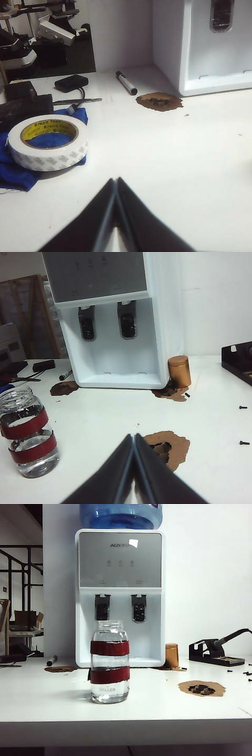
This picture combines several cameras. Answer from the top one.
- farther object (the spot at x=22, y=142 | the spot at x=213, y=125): spot at x=213, y=125
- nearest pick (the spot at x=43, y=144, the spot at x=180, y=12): spot at x=43, y=144
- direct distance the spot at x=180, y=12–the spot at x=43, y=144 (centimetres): 34.0
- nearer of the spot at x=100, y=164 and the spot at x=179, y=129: spot at x=100, y=164
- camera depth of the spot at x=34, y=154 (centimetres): 29.8
